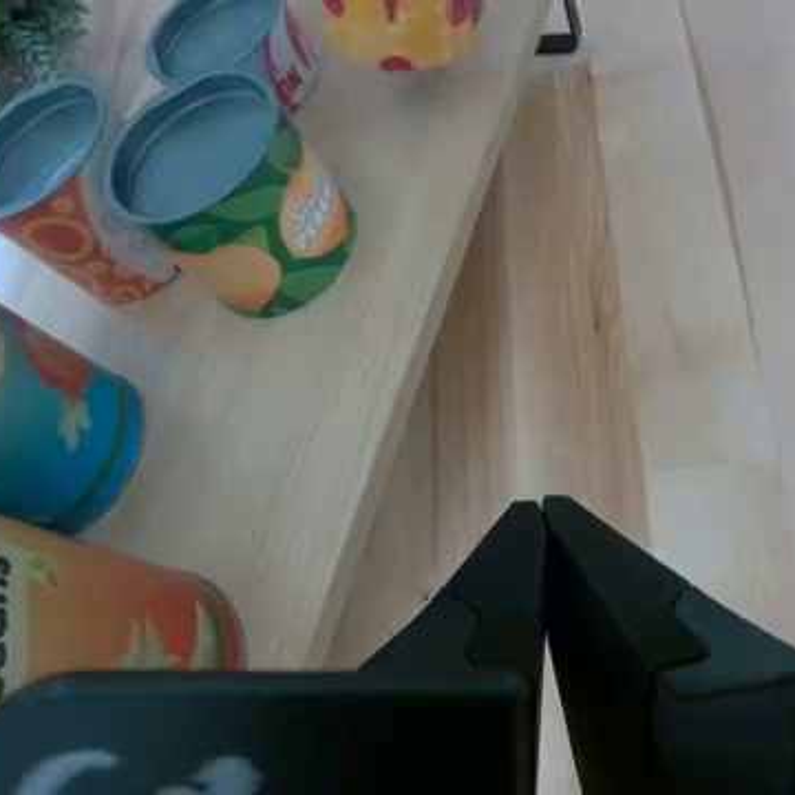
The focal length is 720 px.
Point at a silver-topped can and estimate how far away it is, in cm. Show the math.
Position in the image: (29, 168)
Edges: (15, 97), (86, 290)
Size in pixels = sqrt((86 - 15)^2 + (290 - 97)^2) = 206 px
True size ≈ 7.6 cm
Distance from the camera = focal length * true size / size in pixels = 720 * 7.6 / 206 = 26.6 cm
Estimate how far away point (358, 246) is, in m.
0.263
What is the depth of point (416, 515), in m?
0.261
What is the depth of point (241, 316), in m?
0.266
